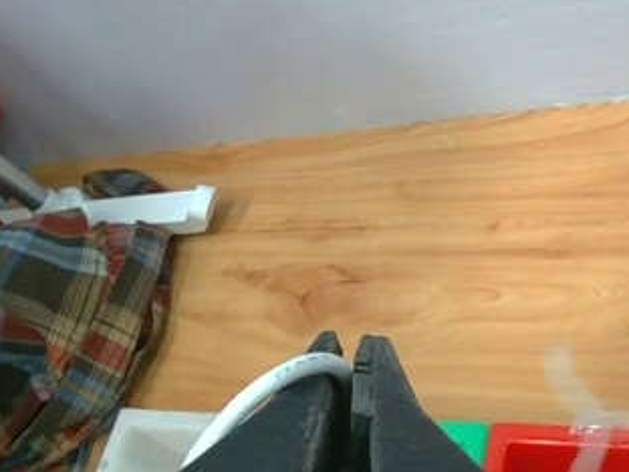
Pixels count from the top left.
How much distance lies between pixel (261,113) and pixel (591,456), point to point?
[A] 0.16 m
[B] 0.09 m
[C] 0.43 m
[D] 0.26 m
C
Camera-wise, pixel (234,148) or pixel (402,174), which is closer?
[A] pixel (234,148)
[B] pixel (402,174)
B
Checking: how far is pixel (1,65) from my camera right now?
[A] 0.78 m
[B] 1.65 m
A
pixel (95,436) further than 1 m from cam
[A] Yes
[B] No
B
